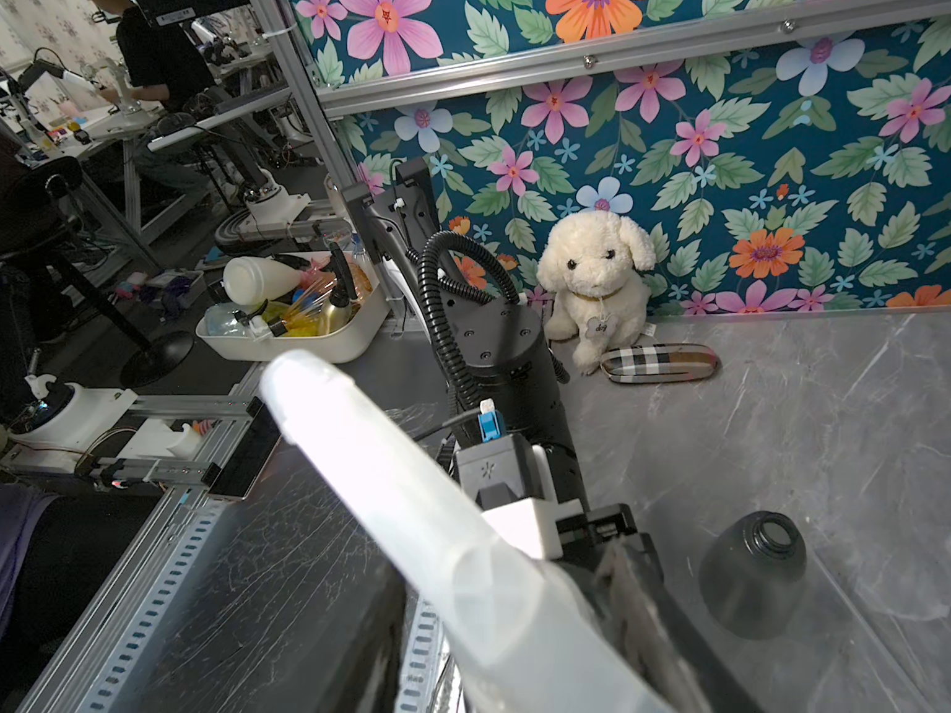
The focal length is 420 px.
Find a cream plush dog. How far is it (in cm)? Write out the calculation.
Location: (600, 244)
Endpoints: (578, 370), (605, 211)
Apparent size = sqrt((605 - 578)^2 + (370 - 211)^2) = 161 px
Physical size: about 22.8 cm
Distance from the camera = focal length * physical size / apparent size = 420 * 22.8 / 161 = 59.5 cm
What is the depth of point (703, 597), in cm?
43.5
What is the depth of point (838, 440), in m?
0.521
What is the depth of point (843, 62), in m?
0.477
